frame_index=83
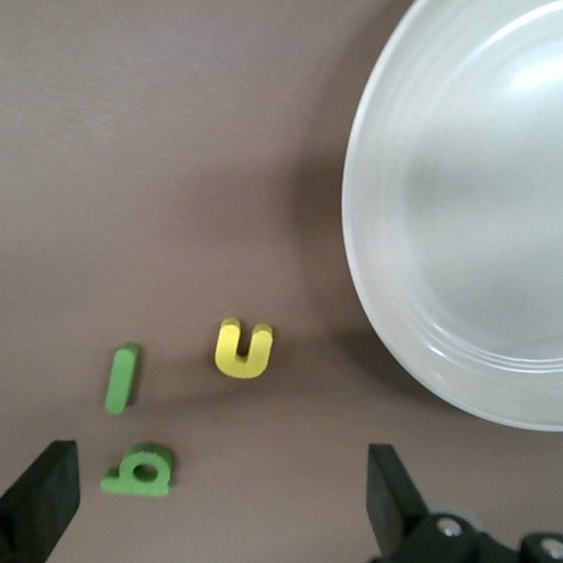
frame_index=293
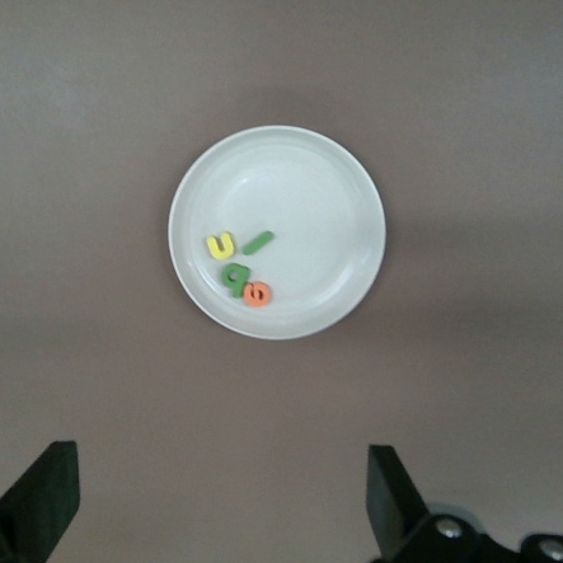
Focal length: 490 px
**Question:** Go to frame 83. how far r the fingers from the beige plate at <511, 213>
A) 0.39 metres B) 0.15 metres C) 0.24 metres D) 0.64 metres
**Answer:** B

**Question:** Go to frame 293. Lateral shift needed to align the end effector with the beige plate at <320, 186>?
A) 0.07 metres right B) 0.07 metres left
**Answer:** A

